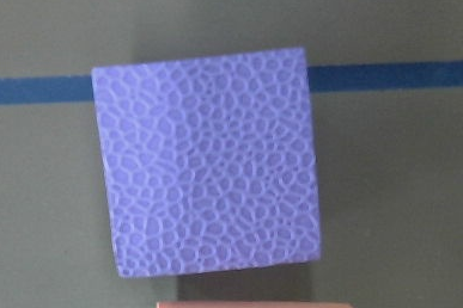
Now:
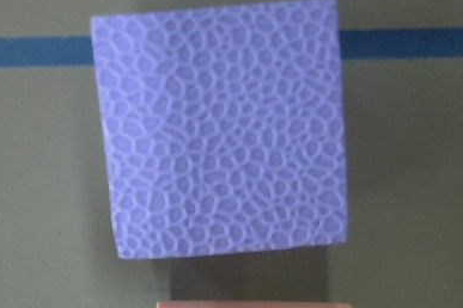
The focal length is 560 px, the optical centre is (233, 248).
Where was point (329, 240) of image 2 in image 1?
[305, 258]
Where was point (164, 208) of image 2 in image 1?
[158, 232]
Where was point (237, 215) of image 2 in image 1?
[223, 237]
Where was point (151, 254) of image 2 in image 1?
[147, 273]
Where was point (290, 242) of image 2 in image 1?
[270, 261]
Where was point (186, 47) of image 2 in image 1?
[175, 92]
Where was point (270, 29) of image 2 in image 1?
[248, 75]
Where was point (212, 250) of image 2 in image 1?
[201, 268]
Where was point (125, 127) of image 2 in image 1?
[123, 162]
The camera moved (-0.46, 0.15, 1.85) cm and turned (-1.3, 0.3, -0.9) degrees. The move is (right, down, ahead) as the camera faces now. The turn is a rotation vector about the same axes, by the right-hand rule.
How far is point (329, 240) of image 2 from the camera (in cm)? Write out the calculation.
In image 1: (305, 258)
Lens distortion: small
With the camera's turn undone = (305, 258) rotated by (1.3, -0.3, 0.9) degrees = (302, 246)
Parallax in x = 302 - 329 = -27 px
Pixels from centre = 302 - 233 = 69 px
Depth = (focal length * move right - pixels from centre * move ahead) / parallax = (560 * (-0.46) - 69 * 1.85) / (-27) = (-257.6 - 127.65) / (-27) = -385.25 / (-27) = 14.3 cm
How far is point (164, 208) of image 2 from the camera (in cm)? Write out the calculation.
In image 1: (158, 232)
Lens distortion: small
With the camera's turn undone = (158, 232) rotated by (1.3, -0.3, 0.9) degrees = (155, 218)
Parallax in y = 218 - 208 = 10 px
Pixels from centre = 218 - 248 = -30 px
Depth = (focal length * move down - pixels from centre * move ahead) / parallax = (560 * 0.15 - (-30) * 1.85) / 10 = (84 - (-55.5)) / 10 = 139.5 / 10 = 13.9 cm
